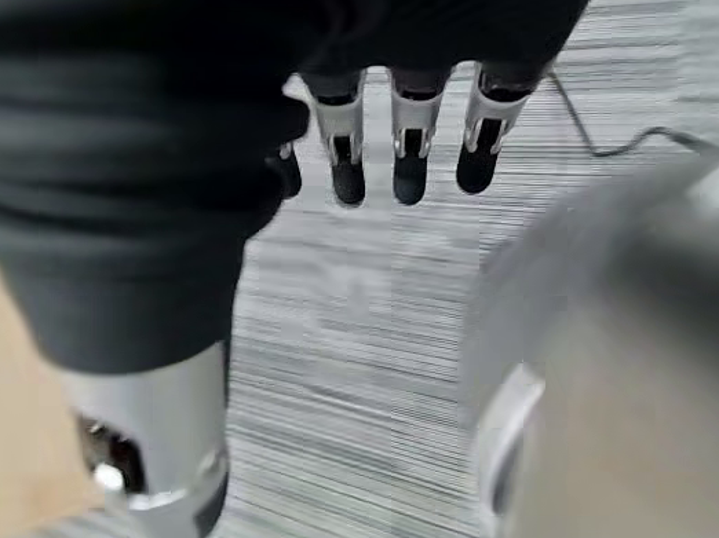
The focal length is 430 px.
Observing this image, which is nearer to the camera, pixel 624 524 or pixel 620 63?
pixel 624 524

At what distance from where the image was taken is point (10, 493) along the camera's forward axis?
51.4cm

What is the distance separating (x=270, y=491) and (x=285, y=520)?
0.157 feet

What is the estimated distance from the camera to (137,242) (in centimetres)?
7.7

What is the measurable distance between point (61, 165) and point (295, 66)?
37 millimetres

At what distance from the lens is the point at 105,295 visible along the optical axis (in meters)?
0.08

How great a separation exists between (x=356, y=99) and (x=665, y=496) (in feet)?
0.55

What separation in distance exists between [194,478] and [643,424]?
11.4 centimetres

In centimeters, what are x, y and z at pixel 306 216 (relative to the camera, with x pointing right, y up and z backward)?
(-8.3, 8.2, -69.0)

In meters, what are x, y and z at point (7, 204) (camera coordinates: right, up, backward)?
(-0.058, 0.010, -0.073)

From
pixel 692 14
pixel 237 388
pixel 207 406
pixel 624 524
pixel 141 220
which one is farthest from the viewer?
pixel 237 388

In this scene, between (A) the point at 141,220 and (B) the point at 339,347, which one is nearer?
(A) the point at 141,220

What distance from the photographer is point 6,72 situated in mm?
52

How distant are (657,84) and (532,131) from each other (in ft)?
0.46

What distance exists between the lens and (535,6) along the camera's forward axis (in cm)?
7.9

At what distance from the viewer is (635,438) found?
0.11 metres

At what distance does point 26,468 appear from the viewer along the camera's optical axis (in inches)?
20.84

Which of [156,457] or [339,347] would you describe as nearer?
[156,457]

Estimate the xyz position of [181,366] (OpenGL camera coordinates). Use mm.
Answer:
(-37, -20, -89)

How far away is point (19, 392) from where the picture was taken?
51.7 centimetres

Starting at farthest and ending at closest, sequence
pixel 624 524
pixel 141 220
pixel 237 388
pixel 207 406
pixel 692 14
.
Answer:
pixel 237 388 > pixel 692 14 > pixel 624 524 > pixel 207 406 > pixel 141 220

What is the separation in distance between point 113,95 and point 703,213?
0.21m

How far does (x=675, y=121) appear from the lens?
49.0 centimetres
